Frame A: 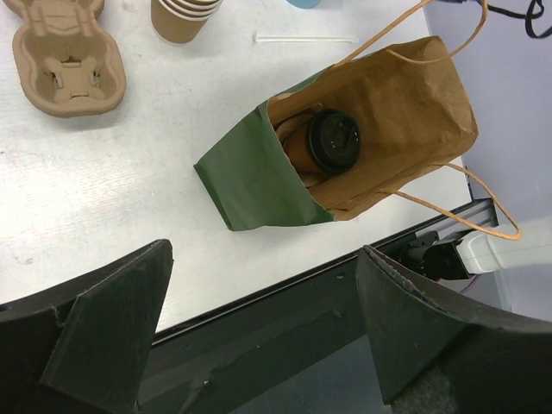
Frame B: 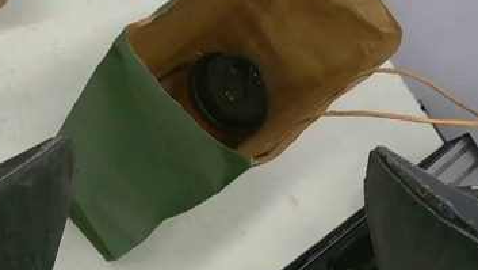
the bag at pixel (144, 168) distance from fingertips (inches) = 9
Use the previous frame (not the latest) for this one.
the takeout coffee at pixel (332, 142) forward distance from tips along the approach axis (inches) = 11
